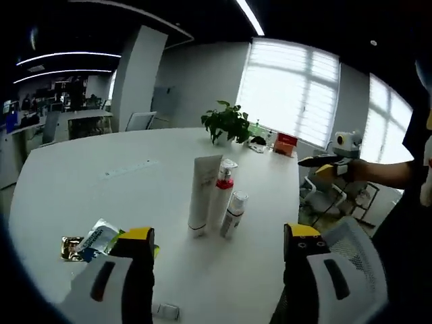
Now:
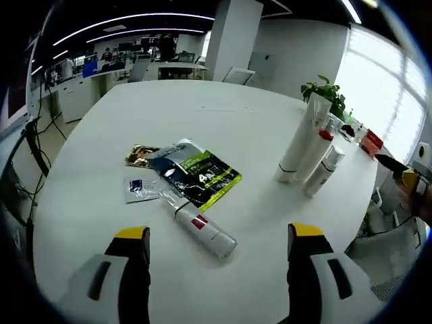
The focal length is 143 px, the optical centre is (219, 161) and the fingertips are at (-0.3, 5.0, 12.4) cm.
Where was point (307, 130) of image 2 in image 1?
[201, 192]
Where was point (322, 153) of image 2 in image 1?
[226, 201]
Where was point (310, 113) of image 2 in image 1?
[199, 177]
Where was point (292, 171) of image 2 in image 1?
[202, 226]
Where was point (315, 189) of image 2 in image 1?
[231, 232]
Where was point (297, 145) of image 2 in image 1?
[197, 204]
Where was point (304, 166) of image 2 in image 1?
[213, 215]
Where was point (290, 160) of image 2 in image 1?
[196, 218]
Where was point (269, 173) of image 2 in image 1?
[183, 232]
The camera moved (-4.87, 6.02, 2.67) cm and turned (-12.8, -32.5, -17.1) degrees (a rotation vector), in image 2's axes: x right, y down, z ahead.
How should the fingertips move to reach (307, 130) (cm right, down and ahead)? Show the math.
In image 1: (201, 192)
Lens distortion: too large to triangulate
Depth by eye ≈ 19.9 cm
Right of the camera ≈ 14.5 cm
Down from the camera ≈ -5.1 cm
Offset = (right, down, depth) - fingertips = (14.5, -5.1, 19.9) - (-0.3, 5.0, 12.4) = (14.8, -10.1, 7.5) cm
Is that point where the fingertips would close? no
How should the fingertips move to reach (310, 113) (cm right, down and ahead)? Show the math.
In image 1: (199, 177)
Lens distortion: too large to triangulate
Depth by eye ≈ 18.1 cm
Right of the camera ≈ 14.4 cm
Down from the camera ≈ -7.6 cm
Offset = (right, down, depth) - fingertips = (14.4, -7.6, 18.1) - (-0.3, 5.0, 12.4) = (14.7, -12.6, 5.7) cm
Is that point where the fingertips would close? no
